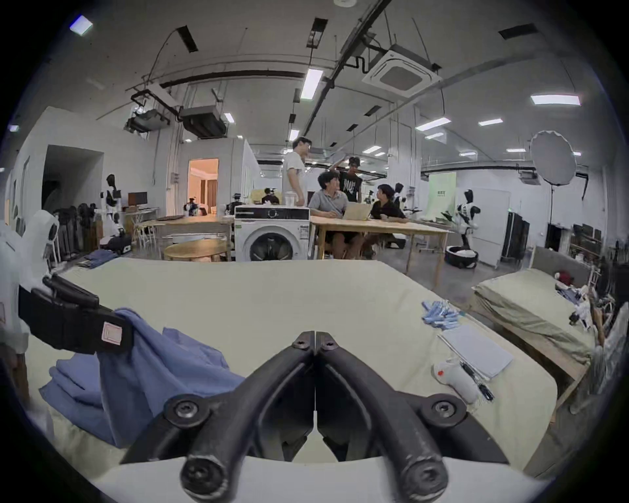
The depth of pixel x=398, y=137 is 5.48 m.
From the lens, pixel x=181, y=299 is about 0.50 m away.
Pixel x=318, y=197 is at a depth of 2.13 m.
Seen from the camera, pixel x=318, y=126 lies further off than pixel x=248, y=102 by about 2.47 m.
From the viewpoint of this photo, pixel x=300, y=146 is 2.06 m away.
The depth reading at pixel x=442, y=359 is 0.32 m.
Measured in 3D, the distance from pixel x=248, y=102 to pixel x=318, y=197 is 7.07 m.
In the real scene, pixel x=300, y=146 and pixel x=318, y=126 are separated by 7.97 m, point to point.
